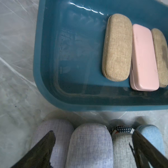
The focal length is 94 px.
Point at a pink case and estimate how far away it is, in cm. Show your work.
Position in the image: (143, 58)
Edges: (139, 24), (145, 91)
Span in pixels = √((145 − 139)² + (91 − 24)²) = 67 px
Real span ≈ 16.4 cm
Depth = focal length × real span / span in pixels = 94 × 16.4 / 67 = 23.0 cm
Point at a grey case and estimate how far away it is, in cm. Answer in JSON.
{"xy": [121, 150], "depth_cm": 13.7}
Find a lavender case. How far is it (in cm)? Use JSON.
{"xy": [90, 145], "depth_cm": 11.8}
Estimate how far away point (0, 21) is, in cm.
17.2
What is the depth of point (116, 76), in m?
0.20
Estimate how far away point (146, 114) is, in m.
0.25
